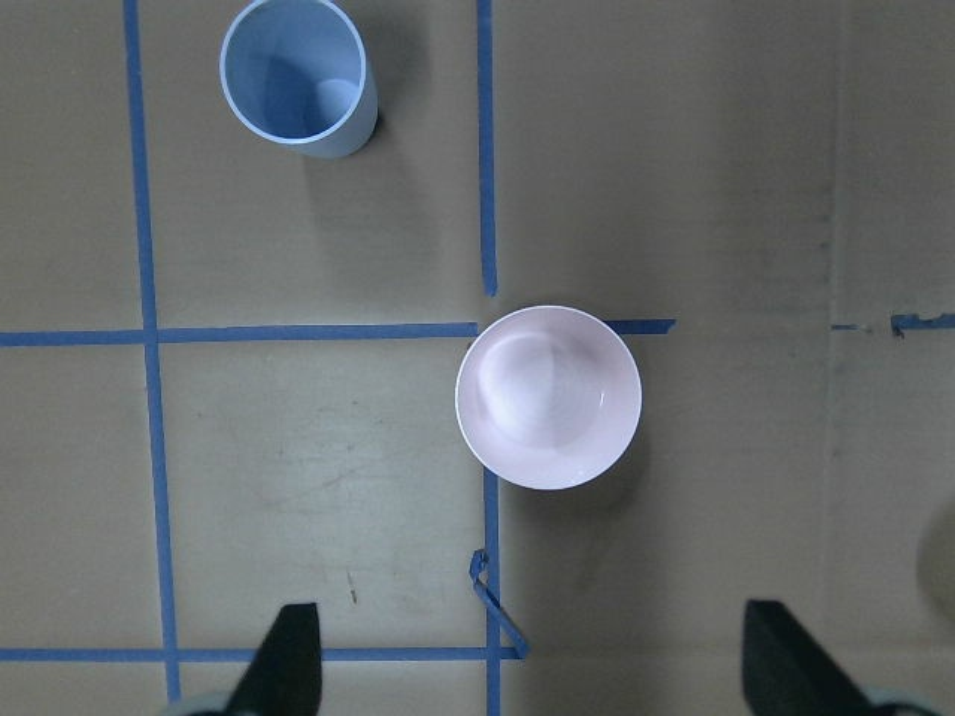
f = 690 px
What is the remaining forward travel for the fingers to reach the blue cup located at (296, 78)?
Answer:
~12.1 in
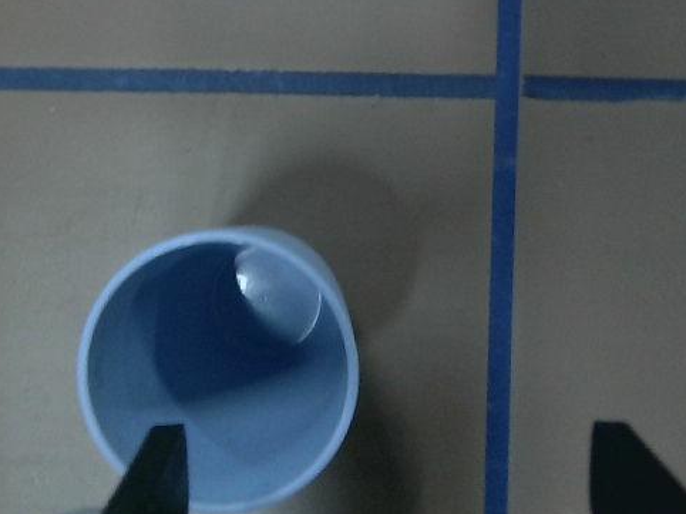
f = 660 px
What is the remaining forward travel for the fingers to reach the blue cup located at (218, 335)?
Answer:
~4.4 in
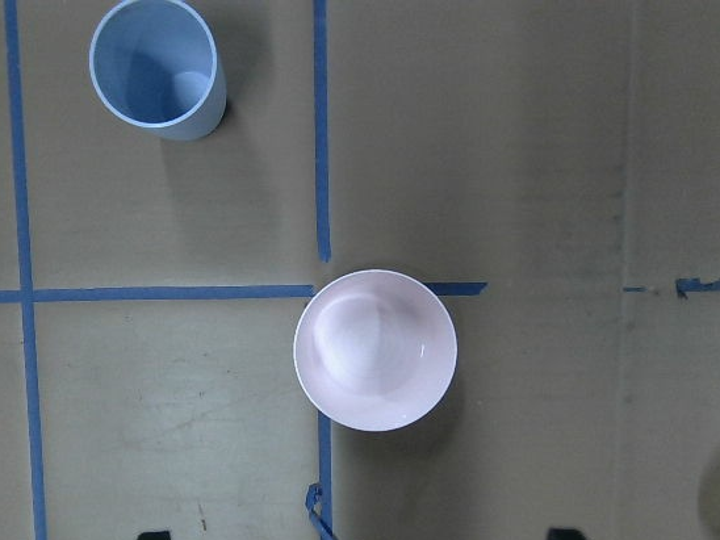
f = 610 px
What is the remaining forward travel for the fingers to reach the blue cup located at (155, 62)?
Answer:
~12.0 in
